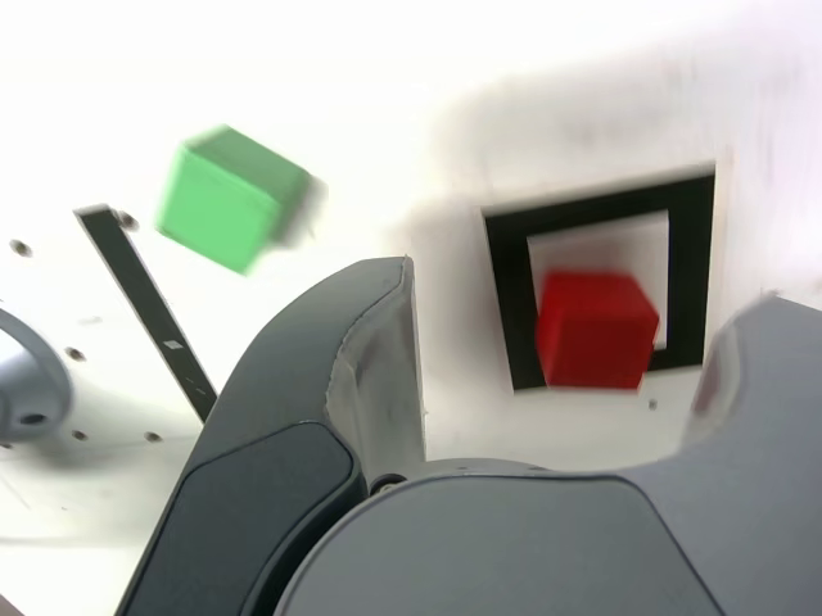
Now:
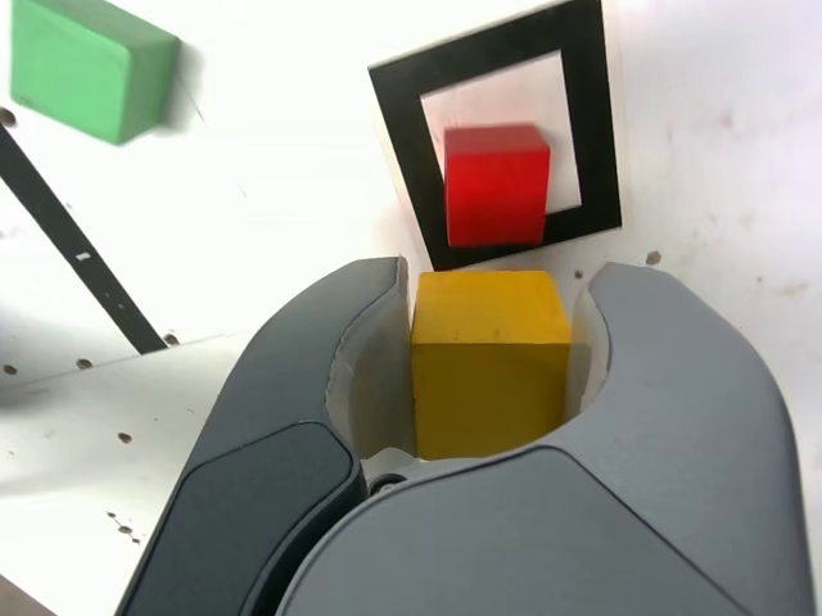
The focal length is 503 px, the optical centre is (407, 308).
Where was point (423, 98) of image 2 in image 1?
[530, 239]
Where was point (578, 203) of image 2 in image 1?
[663, 346]
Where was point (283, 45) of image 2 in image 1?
[404, 184]
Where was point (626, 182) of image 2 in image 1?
[713, 329]
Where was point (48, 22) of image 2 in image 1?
[204, 172]
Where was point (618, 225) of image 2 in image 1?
[698, 363]
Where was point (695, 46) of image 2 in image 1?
[799, 220]
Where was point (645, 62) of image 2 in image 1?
[749, 229]
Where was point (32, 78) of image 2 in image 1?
[178, 215]
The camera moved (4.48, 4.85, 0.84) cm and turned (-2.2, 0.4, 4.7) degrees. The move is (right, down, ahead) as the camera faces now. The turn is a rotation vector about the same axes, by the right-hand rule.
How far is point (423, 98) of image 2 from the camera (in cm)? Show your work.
In image 1: (530, 239)
Lens distortion: small
Without the rotation = (530, 239) rotated by (2.2, -0.4, -4.7) degrees = (520, 210)
Parallax in y = 210 - 98 = 112 px
Pixels from centre = 210 - 308 = -98 px
Depth = (focal length * move down - pixels from centre * move ahead) / parallax = (503 * 4.85 - (-98) * 0.84) / 112 = (2439.55 - (-82.32)) / 112 = 2521.87 / 112 = 22.5 cm
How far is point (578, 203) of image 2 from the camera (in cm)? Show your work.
In image 1: (663, 346)
Lens distortion: small
Without the rotation = (663, 346) rotated by (2.2, -0.4, -4.7) degrees = (660, 306)
Parallax in y = 306 - 203 = 103 px
Pixels from centre = 306 - 308 = -2 px
Depth = (focal length * move down - pixels from centre * move ahead) / parallax = (503 * 4.85 - (-2) * 0.84) / 103 = (2439.55 - (-1.68)) / 103 = 2441.23 / 103 = 23.7 cm
